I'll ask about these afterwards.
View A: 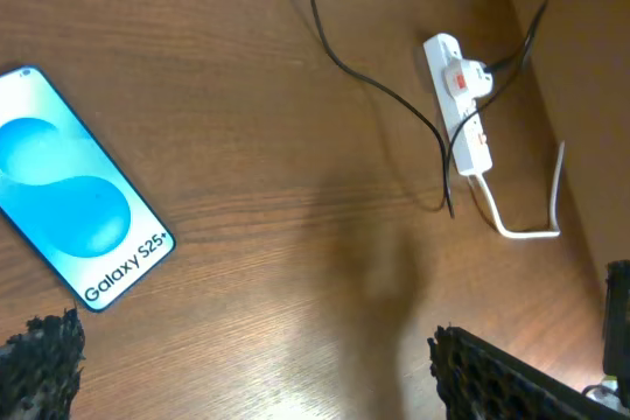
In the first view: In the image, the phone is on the left.
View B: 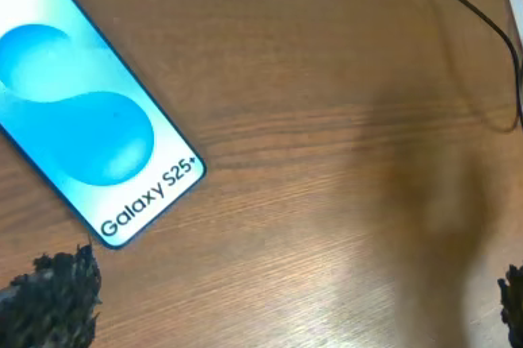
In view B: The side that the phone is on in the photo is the left.
